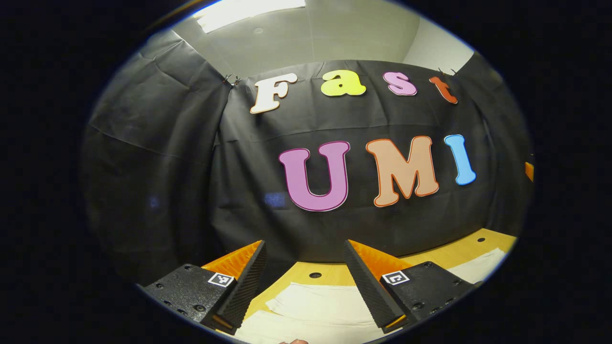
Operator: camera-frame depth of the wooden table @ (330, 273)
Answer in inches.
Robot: 20.4in
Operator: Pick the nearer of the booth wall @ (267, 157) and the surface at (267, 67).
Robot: The booth wall @ (267, 157)
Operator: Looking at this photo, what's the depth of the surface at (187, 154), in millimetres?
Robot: 564mm
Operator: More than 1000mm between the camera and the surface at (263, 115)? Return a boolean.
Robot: False
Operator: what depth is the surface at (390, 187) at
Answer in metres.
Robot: 0.553m
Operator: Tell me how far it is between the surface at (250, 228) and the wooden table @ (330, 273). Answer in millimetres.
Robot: 439mm
